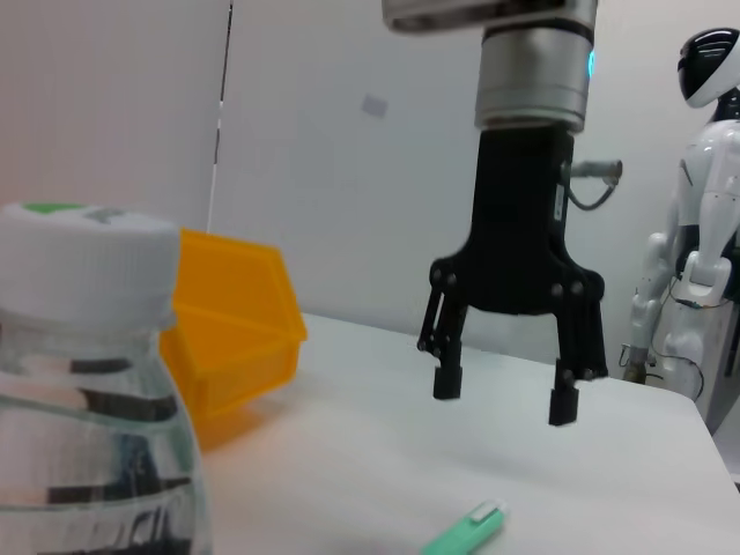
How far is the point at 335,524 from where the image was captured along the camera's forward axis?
385 millimetres

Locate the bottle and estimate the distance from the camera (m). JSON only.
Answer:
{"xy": [94, 405], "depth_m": 0.133}

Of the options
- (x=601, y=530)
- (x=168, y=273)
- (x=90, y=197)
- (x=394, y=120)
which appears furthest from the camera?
(x=394, y=120)

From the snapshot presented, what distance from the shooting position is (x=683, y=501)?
1.568 feet

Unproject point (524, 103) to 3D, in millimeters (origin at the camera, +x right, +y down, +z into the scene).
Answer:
(79, -86, 345)

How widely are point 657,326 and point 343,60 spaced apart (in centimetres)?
171.0

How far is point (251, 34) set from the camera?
0.864m

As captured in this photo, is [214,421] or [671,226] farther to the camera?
[671,226]

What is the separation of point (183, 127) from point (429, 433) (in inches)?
18.97

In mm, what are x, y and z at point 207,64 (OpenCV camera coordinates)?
(-184, -258, 843)

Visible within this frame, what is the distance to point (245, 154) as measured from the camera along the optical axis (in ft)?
2.896

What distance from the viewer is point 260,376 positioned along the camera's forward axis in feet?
1.576

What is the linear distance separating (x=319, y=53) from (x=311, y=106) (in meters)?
0.062

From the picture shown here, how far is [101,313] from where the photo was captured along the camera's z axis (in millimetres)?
124

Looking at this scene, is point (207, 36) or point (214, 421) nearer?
point (214, 421)

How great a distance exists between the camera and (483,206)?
1.239 ft

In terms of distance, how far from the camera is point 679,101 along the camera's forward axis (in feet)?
7.642

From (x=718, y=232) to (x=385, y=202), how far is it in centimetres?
120.5
